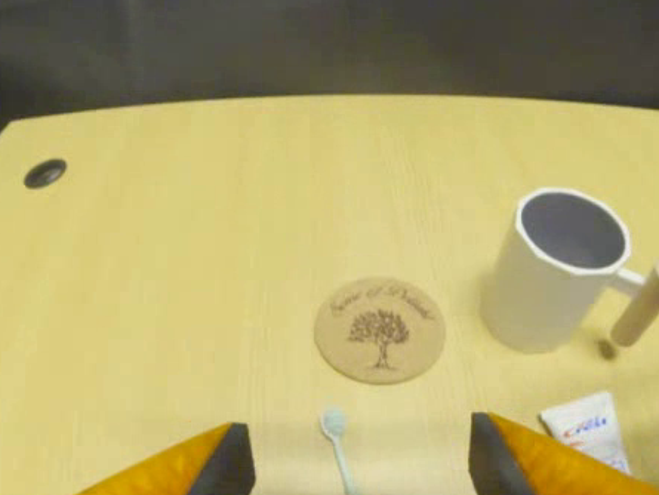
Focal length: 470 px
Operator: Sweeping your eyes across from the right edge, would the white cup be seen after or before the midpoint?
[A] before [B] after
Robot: A
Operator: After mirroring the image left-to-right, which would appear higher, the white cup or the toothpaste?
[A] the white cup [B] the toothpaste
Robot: A
